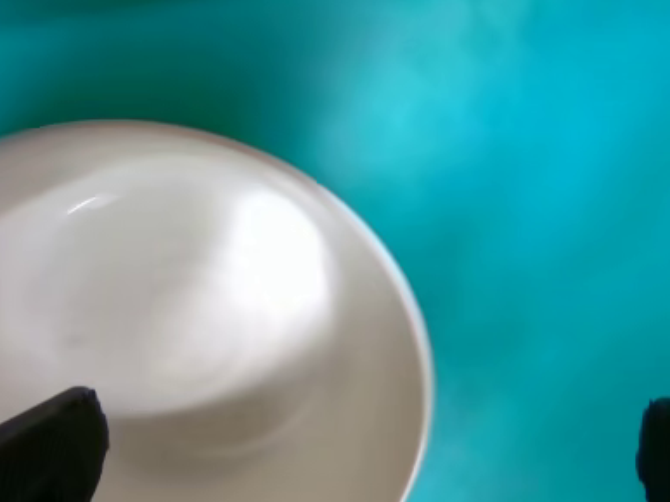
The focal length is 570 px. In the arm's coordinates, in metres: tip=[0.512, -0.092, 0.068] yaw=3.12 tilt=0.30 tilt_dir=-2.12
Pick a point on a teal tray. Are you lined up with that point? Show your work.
Teal tray: at (520, 68)
Going straight down, the gripper lands at: (335, 296)
Offset right in the image ~ 0.051 m
Offset up in the image ~ 0.062 m
Image right, in the arm's axes = (cos(yaw), sin(yaw)) = (cos(3.12), sin(3.12)) = (-1.000, 0.022)
Image up, in the arm's axes = (-sin(yaw), cos(yaw)) = (-0.022, -1.000)
Move = offset right * image right + offset up * image up = 0.051 * (-1.000, 0.022) + 0.062 * (-0.022, -1.000) = (-0.052, -0.061) m
Goal = tip + move = (0.512, -0.092) + (-0.052, -0.061) = (0.460, -0.153) m
Distance to move = sqrt((-0.052)**2 + (-0.061)**2) = 0.080 m
Lined up (within 0.02 m)? 0.080 >= 0.02, so no
